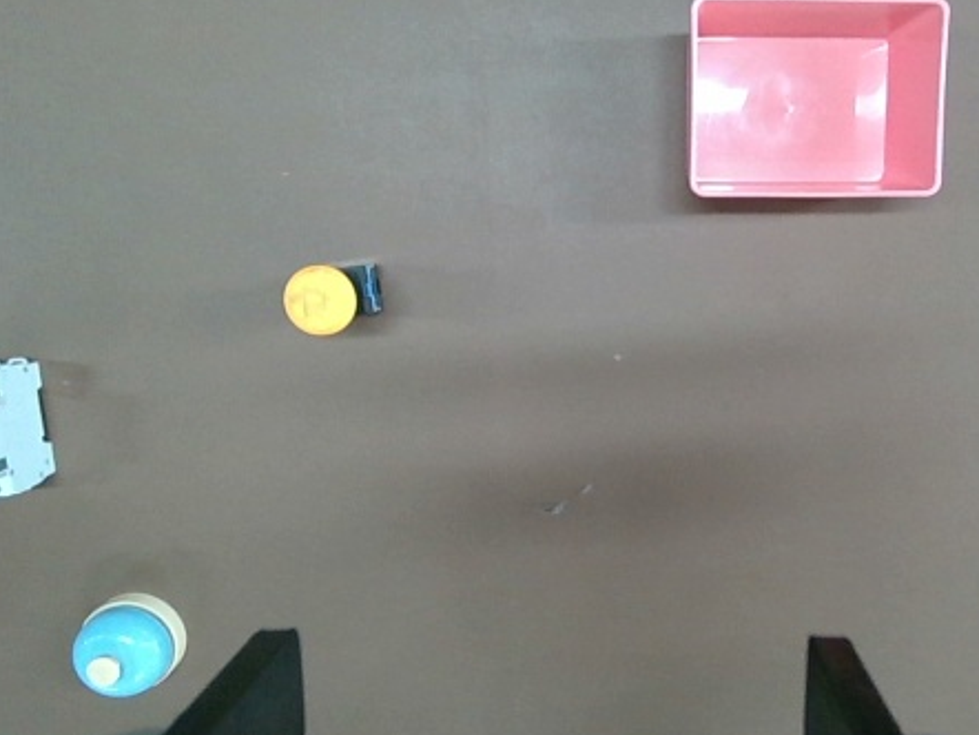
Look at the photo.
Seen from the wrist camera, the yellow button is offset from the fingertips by 15 centimetres left.
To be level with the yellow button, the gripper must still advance 31 centimetres.
